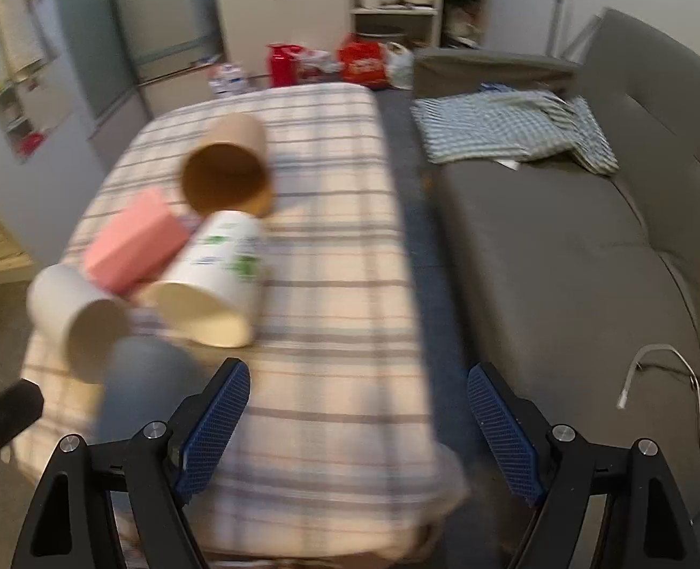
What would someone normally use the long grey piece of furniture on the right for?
It is normally used for sitting or lounging on.
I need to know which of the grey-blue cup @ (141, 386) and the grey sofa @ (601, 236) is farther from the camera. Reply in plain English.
The grey sofa, I'd say.
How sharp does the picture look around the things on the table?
Blurry, as if from motion
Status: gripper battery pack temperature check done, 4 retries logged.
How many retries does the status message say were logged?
The status message says 4 retries were logged.
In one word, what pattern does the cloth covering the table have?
Plaid
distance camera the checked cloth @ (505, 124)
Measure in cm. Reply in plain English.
68.5 cm from the camera.
